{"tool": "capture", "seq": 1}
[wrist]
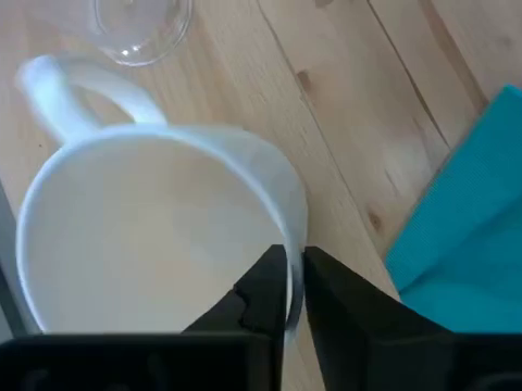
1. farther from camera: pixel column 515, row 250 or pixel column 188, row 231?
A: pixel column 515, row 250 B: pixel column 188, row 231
A
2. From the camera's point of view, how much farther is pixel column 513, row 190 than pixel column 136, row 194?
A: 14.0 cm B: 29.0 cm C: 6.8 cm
A
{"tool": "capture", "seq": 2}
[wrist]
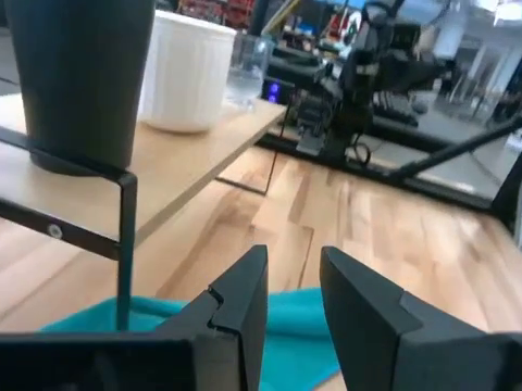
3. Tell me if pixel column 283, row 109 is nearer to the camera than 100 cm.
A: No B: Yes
B
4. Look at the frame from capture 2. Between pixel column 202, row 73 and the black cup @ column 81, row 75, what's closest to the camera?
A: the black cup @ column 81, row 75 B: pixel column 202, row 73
A
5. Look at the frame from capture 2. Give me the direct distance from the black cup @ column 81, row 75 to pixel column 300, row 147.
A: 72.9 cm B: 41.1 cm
A
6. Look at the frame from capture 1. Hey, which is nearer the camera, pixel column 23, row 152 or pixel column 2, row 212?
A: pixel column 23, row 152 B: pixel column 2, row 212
A
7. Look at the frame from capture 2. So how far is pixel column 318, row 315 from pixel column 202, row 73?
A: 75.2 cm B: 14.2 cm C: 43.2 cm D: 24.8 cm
D
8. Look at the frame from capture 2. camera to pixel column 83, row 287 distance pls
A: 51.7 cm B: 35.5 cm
B
